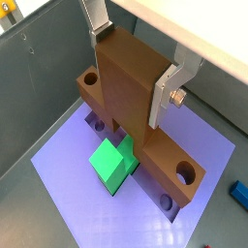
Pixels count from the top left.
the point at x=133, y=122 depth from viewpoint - 15.1 cm
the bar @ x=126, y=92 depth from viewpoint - 13.2 cm
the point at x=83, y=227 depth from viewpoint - 20.1 cm
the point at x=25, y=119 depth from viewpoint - 29.2 cm
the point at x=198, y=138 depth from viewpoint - 23.7 cm
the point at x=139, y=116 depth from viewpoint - 13.6 cm
